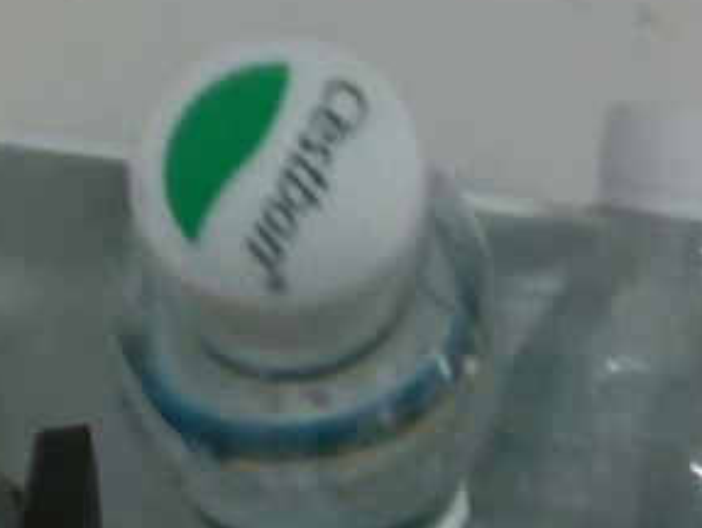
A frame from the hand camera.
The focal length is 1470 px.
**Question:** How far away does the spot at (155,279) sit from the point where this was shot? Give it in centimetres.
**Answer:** Its depth is about 15.2 cm.

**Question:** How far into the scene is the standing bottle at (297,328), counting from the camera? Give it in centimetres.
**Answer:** 15.2 cm.

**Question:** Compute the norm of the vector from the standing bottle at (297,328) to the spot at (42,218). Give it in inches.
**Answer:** 6.6 in

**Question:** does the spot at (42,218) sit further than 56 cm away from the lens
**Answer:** no

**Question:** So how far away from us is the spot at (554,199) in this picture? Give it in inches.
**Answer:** Roughly 13.8 in.

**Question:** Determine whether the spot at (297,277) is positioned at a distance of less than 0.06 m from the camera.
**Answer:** no

